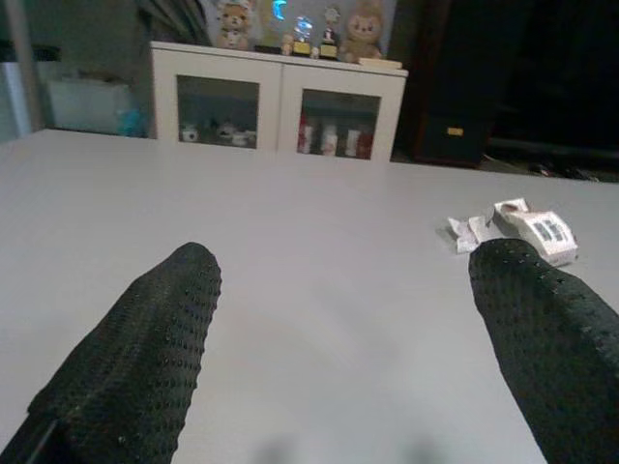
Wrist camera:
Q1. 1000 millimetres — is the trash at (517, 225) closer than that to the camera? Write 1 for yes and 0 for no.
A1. 1

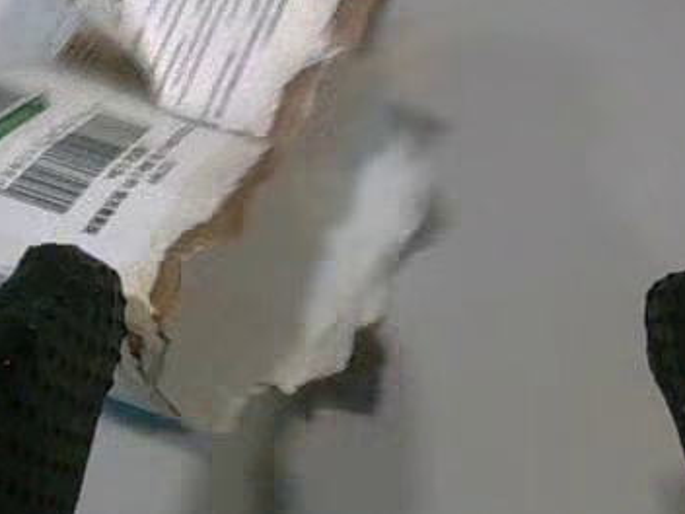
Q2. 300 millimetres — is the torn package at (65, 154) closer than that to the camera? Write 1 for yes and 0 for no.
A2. 1

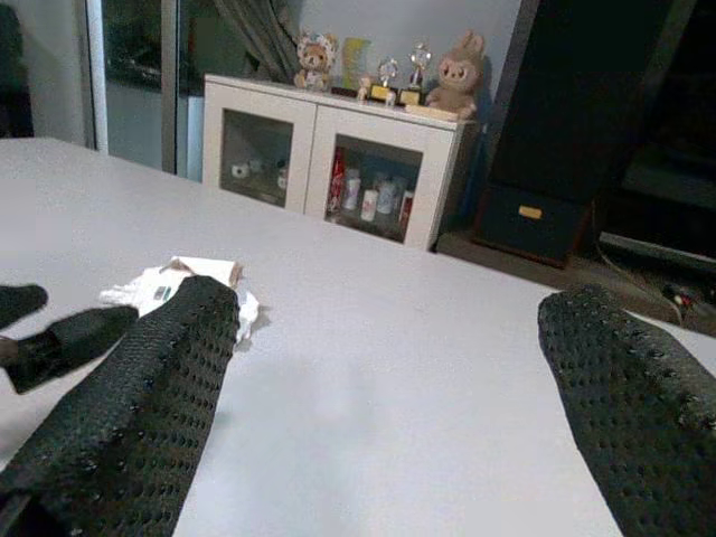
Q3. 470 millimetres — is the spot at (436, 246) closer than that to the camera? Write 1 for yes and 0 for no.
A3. 0

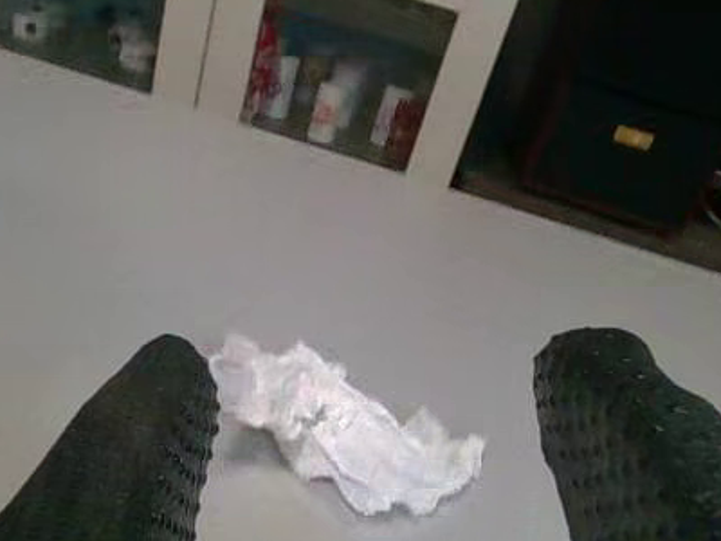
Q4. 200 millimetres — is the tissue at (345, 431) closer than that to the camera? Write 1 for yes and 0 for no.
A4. 0

